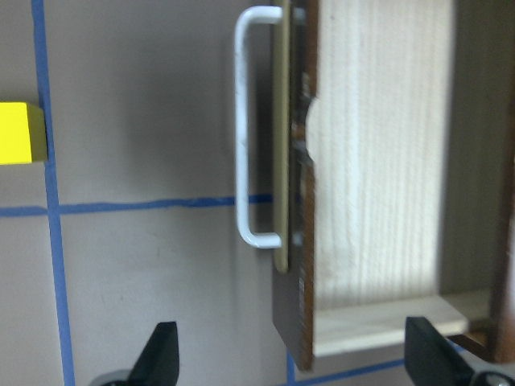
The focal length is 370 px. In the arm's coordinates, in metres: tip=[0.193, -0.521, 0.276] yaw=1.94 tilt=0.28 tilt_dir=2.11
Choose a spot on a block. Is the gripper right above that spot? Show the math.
Block: at (22, 120)
Going straight down, the gripper lands at: (207, 230)
Gap right in the picture ≈ -0.164 m
Gap up in the picture ≈ 0.116 m
Picture right, in the arm's axes = (cos(yaw), sin(yaw)) = (cos(1.94), sin(1.94)) = (-0.361, 0.933)
Picture up, in the arm's axes = (-sin(yaw), cos(yaw)) = (-0.933, -0.361)
Move = gap right × picture right + gap up × picture up = -0.164 × (-0.361, 0.933) + 0.116 × (-0.933, -0.361) = (-0.049, -0.195) m
Target = tip + move = (0.193, -0.521) + (-0.049, -0.195) = (0.144, -0.716) m
Distance to move = √((-0.049)² + (-0.195)²) = 0.201 m
Lined up (within 0.02 m)? 0.201 ≥ 0.02, so no
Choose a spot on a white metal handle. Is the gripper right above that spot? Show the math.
White metal handle: at (263, 14)
Going straight down, the gripper lands at: (207, 230)
Gap right in the picture ≈ 0.035 m
Gap up in the picture ≈ 0.192 m
Picture right, in the arm's axes = (cos(yaw), sin(yaw)) = (cos(1.94), sin(1.94)) = (-0.361, 0.933)
Picture up, in the arm's axes = (-sin(yaw), cos(yaw)) = (-0.933, -0.361)
Move = gap right × picture right + gap up × picture up = 0.035 × (-0.361, 0.933) + 0.192 × (-0.933, -0.361) = (-0.192, -0.037) m
Target = tip + move = (0.193, -0.521) + (-0.192, -0.037) = (0.001, -0.558) m
Distance to move = √((-0.192)² + (-0.037)²) = 0.196 m
Lined up (within 0.02 m)? 0.196 ≥ 0.02, so no
